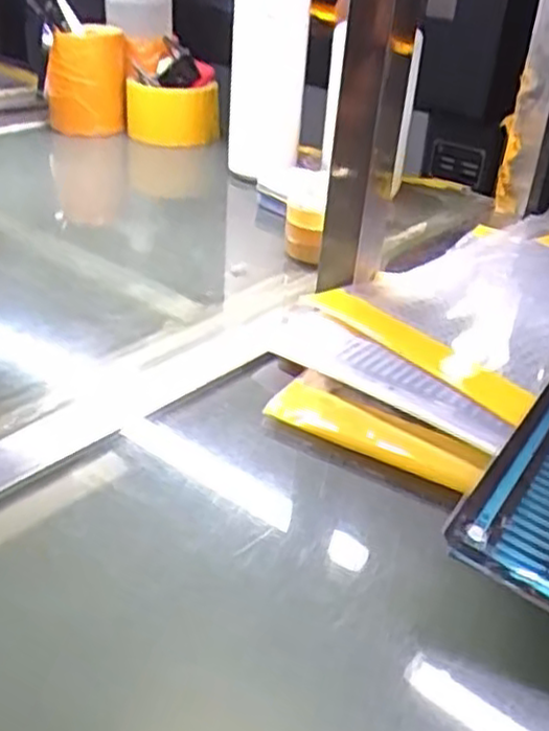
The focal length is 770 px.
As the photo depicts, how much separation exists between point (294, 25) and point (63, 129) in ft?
0.888

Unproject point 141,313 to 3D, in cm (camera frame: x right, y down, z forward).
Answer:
(-8.0, -3.2, 46.0)

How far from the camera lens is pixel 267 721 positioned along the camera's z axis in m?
0.570

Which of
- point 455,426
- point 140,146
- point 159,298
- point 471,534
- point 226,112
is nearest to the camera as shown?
point 471,534

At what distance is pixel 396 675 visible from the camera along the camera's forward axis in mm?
581

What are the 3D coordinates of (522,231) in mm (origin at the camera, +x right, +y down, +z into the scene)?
(201, -109, 622)

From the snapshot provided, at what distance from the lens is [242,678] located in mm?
593

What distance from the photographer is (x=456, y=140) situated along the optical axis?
1.281 metres

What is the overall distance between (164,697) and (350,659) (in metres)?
0.145

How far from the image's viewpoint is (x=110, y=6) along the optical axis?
2.399ft

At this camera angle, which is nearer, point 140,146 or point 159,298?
point 159,298

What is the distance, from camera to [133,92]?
727 mm

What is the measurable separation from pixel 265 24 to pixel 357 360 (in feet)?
1.089

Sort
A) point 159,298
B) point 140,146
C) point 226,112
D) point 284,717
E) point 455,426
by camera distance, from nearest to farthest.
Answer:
point 455,426 < point 159,298 < point 284,717 < point 226,112 < point 140,146

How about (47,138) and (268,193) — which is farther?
(47,138)

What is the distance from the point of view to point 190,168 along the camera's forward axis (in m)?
0.727

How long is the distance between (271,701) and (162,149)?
50.4 cm

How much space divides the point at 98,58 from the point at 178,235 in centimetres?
18.5

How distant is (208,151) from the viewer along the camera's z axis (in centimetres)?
70.0

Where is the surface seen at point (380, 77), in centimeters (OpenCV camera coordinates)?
(5.6, -15.3, 40.7)

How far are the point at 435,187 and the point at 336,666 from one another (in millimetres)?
421

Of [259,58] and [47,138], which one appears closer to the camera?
[259,58]

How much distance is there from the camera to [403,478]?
353 millimetres
